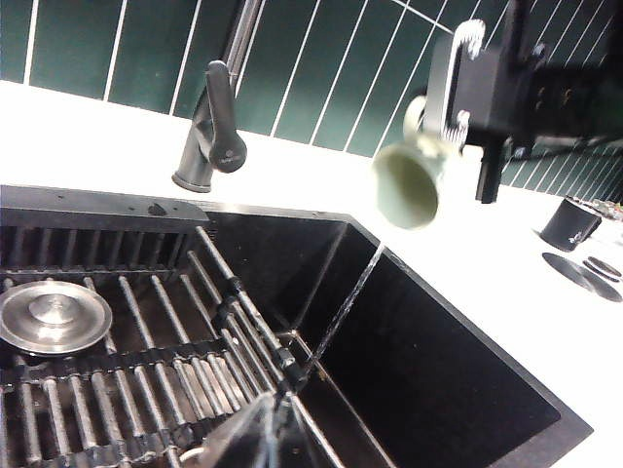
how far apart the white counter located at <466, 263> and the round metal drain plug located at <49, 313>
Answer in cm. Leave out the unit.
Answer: 55.9
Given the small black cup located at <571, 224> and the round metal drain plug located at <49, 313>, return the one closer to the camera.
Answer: round metal drain plug
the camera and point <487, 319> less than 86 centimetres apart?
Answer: yep
